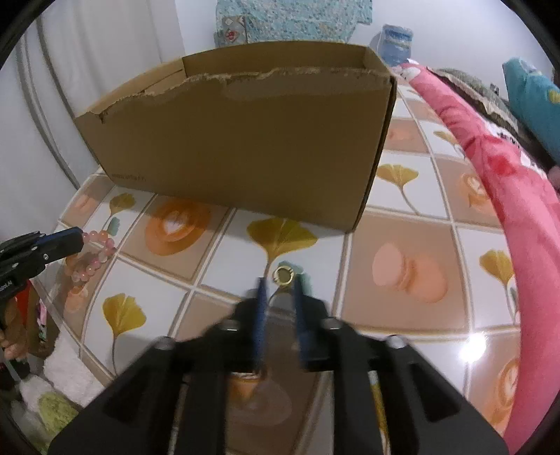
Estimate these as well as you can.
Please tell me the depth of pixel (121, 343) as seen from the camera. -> 11.3 cm
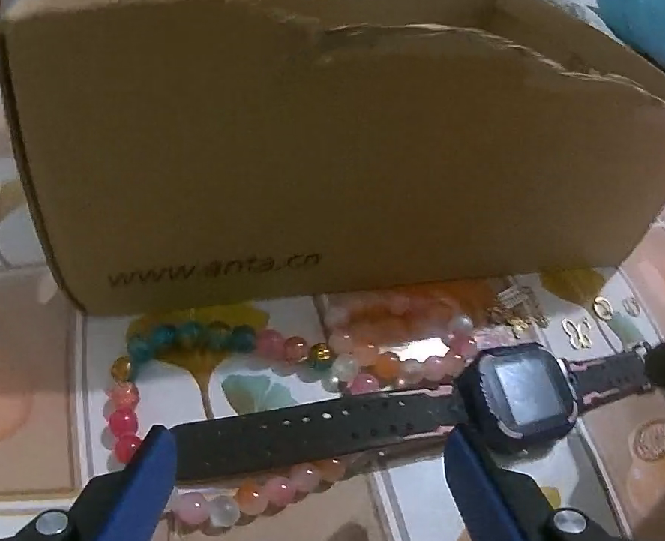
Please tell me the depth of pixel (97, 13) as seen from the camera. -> 9.0 cm
